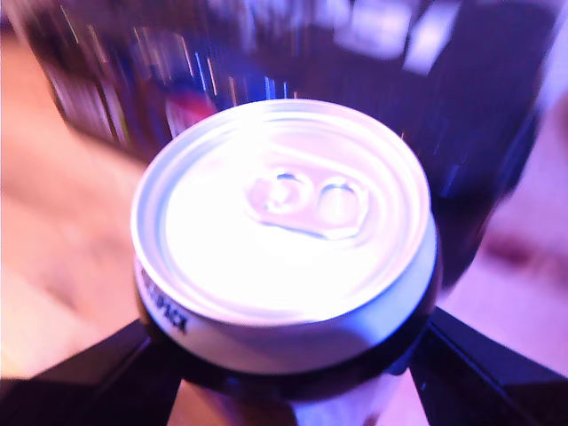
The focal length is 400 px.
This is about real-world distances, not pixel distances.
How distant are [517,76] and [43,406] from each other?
0.290 m

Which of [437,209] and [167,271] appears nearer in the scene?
[167,271]

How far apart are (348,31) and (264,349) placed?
27.1cm

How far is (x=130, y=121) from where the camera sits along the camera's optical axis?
0.334m

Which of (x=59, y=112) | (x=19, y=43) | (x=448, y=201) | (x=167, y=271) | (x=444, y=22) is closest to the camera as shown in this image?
(x=167, y=271)

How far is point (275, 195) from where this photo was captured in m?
0.088

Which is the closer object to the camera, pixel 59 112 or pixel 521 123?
pixel 521 123

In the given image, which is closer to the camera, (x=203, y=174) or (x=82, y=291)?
(x=203, y=174)

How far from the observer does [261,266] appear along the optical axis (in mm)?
75

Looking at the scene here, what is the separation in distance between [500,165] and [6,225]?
377 millimetres

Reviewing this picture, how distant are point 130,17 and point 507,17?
28.0cm

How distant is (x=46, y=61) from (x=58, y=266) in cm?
17.5

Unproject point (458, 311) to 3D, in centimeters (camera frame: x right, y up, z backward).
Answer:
(12.2, -7.0, -29.3)

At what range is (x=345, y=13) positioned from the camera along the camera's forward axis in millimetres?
302

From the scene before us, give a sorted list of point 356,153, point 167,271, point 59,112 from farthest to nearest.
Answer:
point 59,112, point 356,153, point 167,271

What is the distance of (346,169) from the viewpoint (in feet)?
0.301

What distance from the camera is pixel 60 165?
384 mm

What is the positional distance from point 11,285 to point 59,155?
13.9 centimetres

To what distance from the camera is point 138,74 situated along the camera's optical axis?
291 mm

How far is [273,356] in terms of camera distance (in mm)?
70

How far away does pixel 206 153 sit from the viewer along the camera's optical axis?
0.098 metres

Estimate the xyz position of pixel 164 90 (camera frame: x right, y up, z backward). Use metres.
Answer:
(-0.090, 0.089, -0.288)

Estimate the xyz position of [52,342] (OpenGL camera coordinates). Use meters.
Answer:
(-0.166, -0.089, -0.283)
